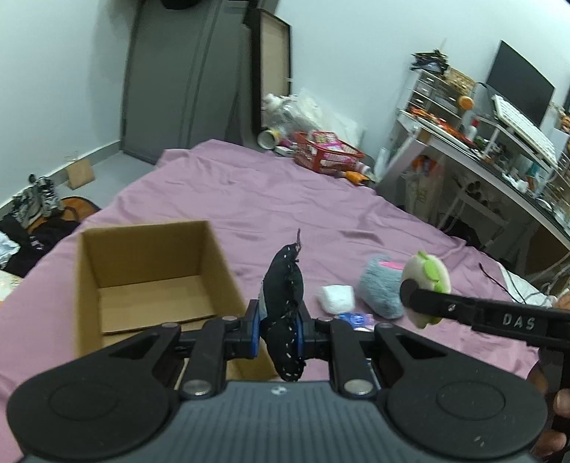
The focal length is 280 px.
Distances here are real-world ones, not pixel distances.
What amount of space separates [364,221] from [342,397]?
0.557 m

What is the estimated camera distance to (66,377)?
48mm

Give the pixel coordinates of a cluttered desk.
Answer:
[496,168]

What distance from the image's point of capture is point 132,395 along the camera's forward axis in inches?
1.94

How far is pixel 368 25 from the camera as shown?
0.838 m

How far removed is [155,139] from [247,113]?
857 millimetres

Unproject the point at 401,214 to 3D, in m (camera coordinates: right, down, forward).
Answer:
(0.300, -0.046, 0.668)

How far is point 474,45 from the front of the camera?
0.705 metres

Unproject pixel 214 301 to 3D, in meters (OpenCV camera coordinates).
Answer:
(-0.084, 0.084, 0.318)

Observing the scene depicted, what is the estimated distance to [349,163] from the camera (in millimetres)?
809

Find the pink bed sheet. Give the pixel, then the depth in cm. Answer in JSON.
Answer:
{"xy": [281, 201], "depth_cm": 55.9}

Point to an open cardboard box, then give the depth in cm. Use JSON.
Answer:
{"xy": [148, 279], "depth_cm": 32.3}

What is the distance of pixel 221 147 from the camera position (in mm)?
685

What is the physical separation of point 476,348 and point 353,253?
11.89 inches

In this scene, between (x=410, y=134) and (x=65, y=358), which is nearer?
(x=65, y=358)

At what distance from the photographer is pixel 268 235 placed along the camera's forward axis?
1.518 ft

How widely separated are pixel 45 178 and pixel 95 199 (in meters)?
0.285

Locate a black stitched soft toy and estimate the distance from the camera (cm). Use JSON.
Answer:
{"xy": [284, 290], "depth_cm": 13.2}

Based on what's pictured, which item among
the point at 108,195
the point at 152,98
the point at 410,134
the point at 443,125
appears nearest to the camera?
the point at 410,134

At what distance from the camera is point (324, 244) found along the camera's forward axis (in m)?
0.486

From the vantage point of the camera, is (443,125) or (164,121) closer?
(443,125)
